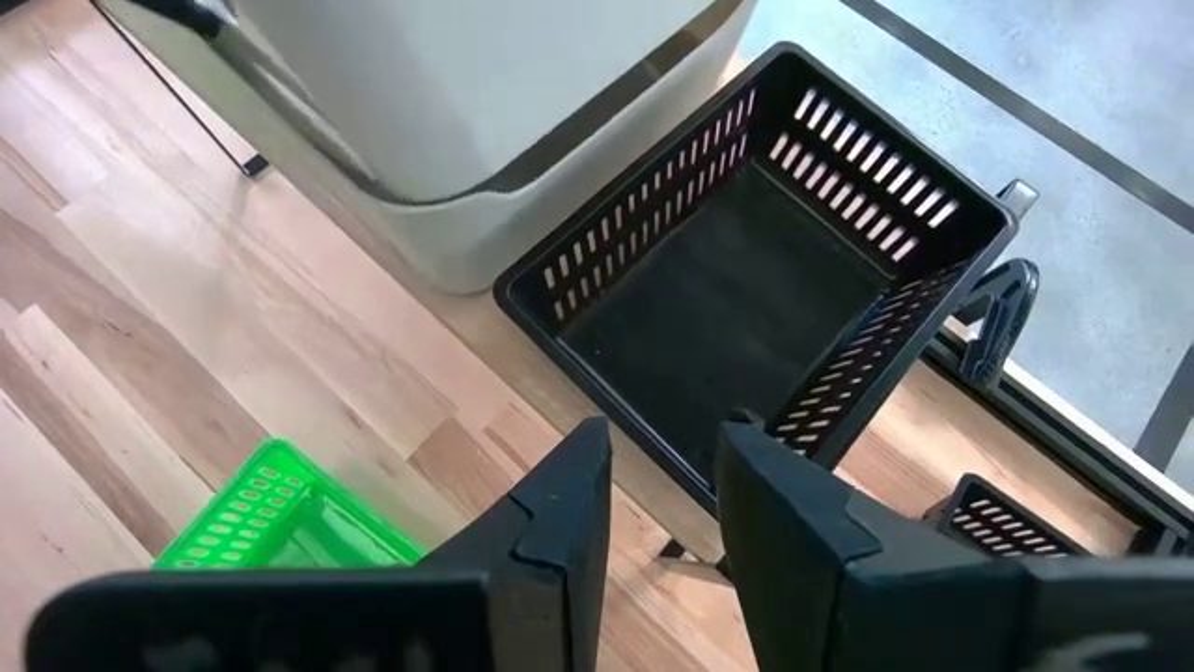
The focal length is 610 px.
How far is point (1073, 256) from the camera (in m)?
1.388
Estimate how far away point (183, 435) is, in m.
0.369
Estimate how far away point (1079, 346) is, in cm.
131.1
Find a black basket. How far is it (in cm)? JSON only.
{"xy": [749, 280], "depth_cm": 25.1}
